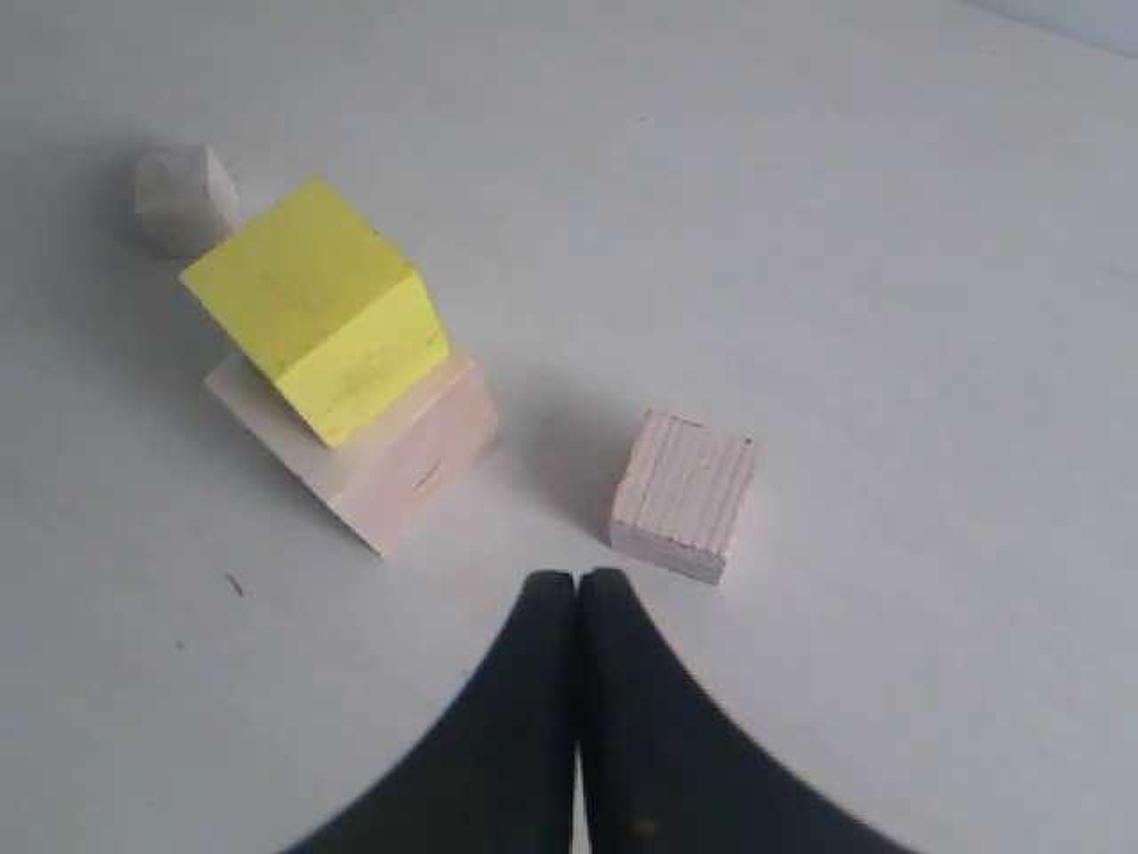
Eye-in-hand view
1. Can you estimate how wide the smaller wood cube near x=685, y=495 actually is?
4.8 centimeters
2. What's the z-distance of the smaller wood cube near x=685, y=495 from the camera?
34.6 centimeters
